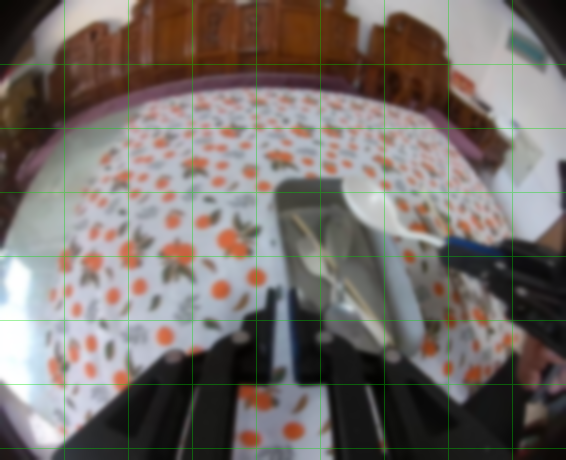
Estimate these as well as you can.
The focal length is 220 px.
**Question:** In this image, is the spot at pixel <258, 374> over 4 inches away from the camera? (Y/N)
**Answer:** N

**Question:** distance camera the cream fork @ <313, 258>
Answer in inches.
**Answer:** 9.2

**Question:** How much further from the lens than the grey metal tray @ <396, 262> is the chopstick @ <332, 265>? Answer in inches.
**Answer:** 1.3

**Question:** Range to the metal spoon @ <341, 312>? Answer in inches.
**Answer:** 8.6

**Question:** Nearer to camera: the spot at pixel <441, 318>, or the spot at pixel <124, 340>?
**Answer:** spot at pixel <124, 340>

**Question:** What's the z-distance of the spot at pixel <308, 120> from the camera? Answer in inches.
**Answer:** 16.9

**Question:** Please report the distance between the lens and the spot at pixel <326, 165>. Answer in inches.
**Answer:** 13.6

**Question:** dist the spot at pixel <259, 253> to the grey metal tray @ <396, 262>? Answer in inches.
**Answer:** 6.0

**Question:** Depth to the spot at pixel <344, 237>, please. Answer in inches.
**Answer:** 9.8

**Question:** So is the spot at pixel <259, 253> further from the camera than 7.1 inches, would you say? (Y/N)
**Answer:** Y

